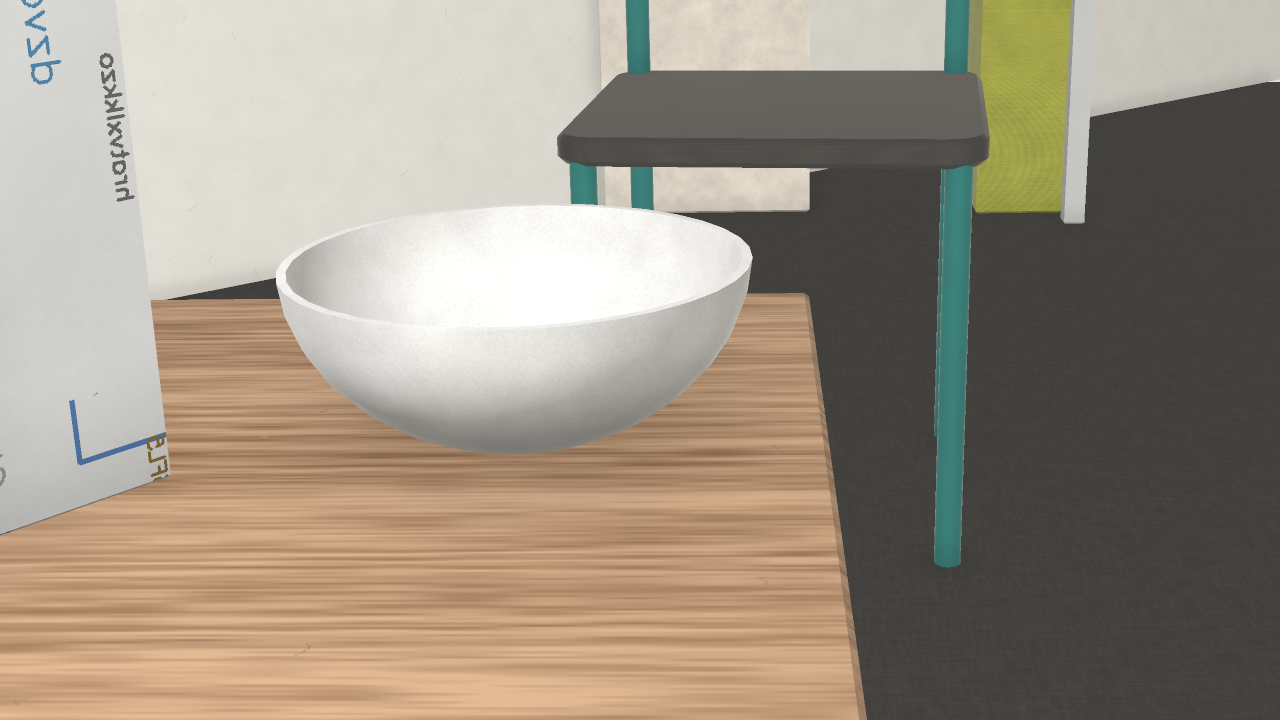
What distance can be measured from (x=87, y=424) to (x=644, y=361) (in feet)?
0.522

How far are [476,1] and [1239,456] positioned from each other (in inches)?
62.93

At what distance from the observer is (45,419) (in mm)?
502

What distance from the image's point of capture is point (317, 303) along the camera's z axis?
22.81 inches

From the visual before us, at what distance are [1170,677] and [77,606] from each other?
1.394m

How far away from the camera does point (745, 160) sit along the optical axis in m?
1.801

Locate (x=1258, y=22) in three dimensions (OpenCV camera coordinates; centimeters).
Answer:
(154.7, -84.4, 450.9)

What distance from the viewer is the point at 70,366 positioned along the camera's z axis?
50.4cm

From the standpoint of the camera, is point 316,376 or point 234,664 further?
point 316,376

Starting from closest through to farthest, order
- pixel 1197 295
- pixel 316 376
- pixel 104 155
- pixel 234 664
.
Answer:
pixel 234 664
pixel 104 155
pixel 316 376
pixel 1197 295

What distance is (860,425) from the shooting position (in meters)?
2.322

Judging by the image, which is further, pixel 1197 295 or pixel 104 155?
pixel 1197 295

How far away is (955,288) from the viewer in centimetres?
181.5

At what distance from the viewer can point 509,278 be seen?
0.628m

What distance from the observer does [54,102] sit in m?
0.485

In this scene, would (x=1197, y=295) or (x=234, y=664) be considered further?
(x=1197, y=295)

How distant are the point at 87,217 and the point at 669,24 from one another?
2882mm

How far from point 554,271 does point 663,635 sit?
22.2 cm

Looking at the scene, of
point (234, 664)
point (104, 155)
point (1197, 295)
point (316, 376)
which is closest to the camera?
point (234, 664)

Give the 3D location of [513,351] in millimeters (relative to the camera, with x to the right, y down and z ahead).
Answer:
(-35, -2, 495)

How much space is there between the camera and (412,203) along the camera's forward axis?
3192 mm

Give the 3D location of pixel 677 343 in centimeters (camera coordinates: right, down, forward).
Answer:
(1.1, -0.5, 51.6)

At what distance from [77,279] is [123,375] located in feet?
0.108
